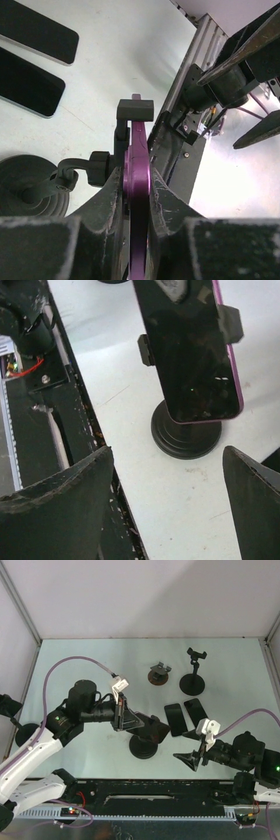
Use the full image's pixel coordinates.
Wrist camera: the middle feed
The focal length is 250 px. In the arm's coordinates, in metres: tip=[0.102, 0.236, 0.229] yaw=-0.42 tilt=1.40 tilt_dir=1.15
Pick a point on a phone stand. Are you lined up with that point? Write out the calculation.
Phone stand: at (185, 436)
Going straight down, the gripper lands at: (170, 513)
Error right in the picture ≈ 0.024 m
Error up in the picture ≈ 0.109 m
Picture right, in the arm's axes = (cos(yaw), sin(yaw)) = (cos(-0.42), sin(-0.42)) = (0.913, -0.408)
Picture up, in the arm's axes = (-sin(yaw), cos(yaw)) = (0.408, 0.913)
Move = error right × picture right + error up × picture up = 0.024 × (0.913, -0.408) + 0.109 × (0.408, 0.913) = (0.066, 0.090) m
New position = tip + move = (0.102, 0.236) + (0.066, 0.090) = (0.168, 0.326) m
Length of the move = √(0.066² + 0.090²) = 0.112 m
Lined up (within 0.02 m)? 0.112 ≥ 0.02, so no
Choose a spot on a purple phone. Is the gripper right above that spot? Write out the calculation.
Purple phone: at (192, 355)
Going straight down, the gripper lands at: (170, 513)
Error right in the picture ≈ 0.020 m
Error up in the picture ≈ 0.082 m
Picture right, in the arm's axes = (cos(yaw), sin(yaw)) = (cos(-0.42), sin(-0.42)) = (0.913, -0.408)
Picture up, in the arm's axes = (-sin(yaw), cos(yaw)) = (0.408, 0.913)
Move = error right × picture right + error up × picture up = 0.020 × (0.913, -0.408) + 0.082 × (0.408, 0.913) = (0.052, 0.067) m
New position = tip + move = (0.102, 0.236) + (0.052, 0.067) = (0.154, 0.303) m
Length of the move = √(0.052² + 0.067²) = 0.085 m
Lined up (within 0.02 m)? 0.085 ≥ 0.02, so no
